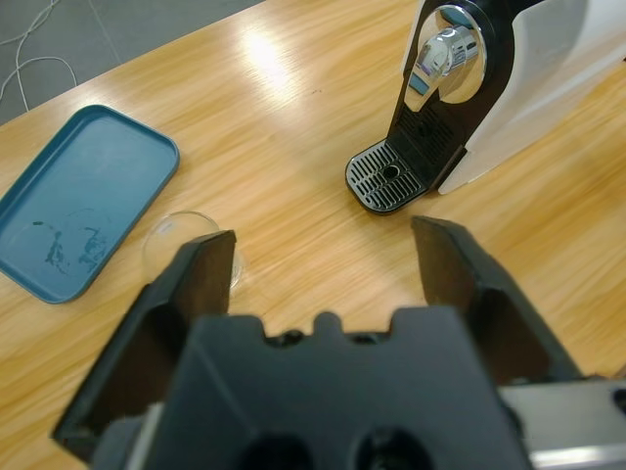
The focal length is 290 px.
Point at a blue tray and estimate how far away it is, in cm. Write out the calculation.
Pixel: (70, 210)
Edges: (15, 281), (136, 121)
Apparent size = √((136 − 15)² + (281 − 121)²) = 201 px
Physical size ≈ 24.4 cm
Depth = focal length × physical size / apparent size = 290 × 24.4 / 201 = 35.2 cm
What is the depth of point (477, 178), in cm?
37.0
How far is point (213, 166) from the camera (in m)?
0.38
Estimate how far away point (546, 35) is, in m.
0.18
